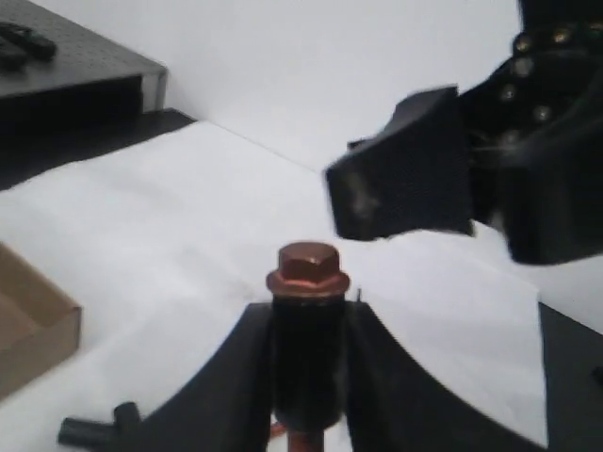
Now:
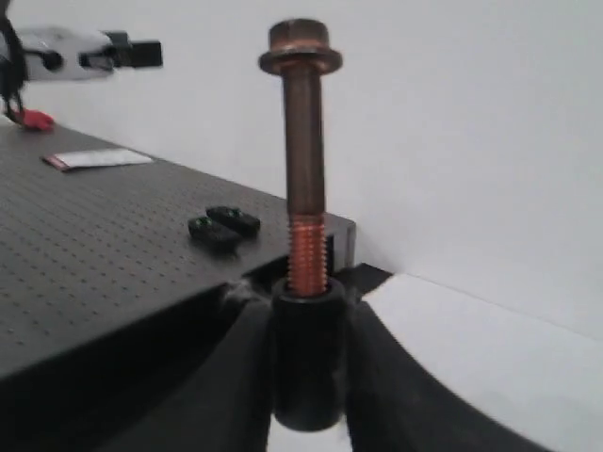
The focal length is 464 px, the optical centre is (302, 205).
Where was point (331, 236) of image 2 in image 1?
[138, 76]
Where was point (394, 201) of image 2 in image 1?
[204, 50]
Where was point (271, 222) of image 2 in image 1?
[72, 50]
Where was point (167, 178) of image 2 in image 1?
out of view
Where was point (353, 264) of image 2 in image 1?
[163, 108]
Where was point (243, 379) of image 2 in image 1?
on the gripper
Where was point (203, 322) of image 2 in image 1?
out of view
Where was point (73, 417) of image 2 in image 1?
out of view
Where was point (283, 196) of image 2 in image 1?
[90, 29]
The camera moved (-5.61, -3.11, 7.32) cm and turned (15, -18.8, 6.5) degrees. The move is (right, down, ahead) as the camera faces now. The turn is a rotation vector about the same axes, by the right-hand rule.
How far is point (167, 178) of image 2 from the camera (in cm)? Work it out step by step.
In image 1: out of view, so can't triangulate
Estimated depth ~ 90.8 cm
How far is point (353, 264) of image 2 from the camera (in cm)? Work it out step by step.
In image 1: (163, 108)
Lens distortion: small
With the camera's turn undone = (163, 108) rotated by (-15, 18.8, -6.5) degrees = (318, 240)
Parallax in x = 318 - 353 = -35 px
Pixels from centre = 318 - 302 = 16 px
Depth = (focal length * move right - pixels from centre * move ahead) / parallax = (464 * (-5.61) - 16 * 7.32) / (-35) = (-2603.04 - 117.12) / (-35) = -2720.16 / (-35) = 77.7 cm
